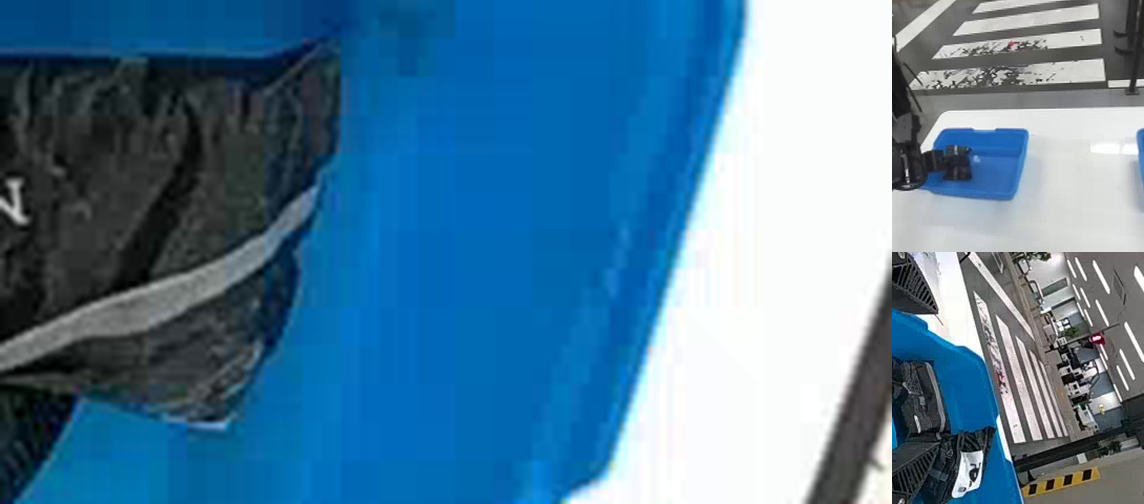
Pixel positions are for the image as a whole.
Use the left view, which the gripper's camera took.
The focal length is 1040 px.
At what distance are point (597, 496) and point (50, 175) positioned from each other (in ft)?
0.696

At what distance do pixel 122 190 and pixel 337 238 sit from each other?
82 mm

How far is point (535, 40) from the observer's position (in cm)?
23.1

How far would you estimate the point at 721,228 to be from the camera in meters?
0.331

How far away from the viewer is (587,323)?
0.706 ft

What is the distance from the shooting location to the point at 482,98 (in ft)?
0.787

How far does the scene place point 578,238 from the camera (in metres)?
0.218

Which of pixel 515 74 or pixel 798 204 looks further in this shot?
pixel 798 204

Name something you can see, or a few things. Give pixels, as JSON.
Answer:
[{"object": "black packet", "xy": [161, 209]}]

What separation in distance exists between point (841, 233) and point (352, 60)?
0.648 feet

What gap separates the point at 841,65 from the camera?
1.124 feet

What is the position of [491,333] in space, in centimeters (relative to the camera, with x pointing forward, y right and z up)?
(23.1, 1.0, -1.8)

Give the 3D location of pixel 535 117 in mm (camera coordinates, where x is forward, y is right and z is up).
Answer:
(229, 19, 29)

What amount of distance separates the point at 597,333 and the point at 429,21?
3.48 inches

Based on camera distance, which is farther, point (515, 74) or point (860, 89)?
point (860, 89)

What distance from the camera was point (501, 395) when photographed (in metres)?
0.227

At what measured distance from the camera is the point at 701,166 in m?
0.212

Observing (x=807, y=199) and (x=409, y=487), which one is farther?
(x=807, y=199)
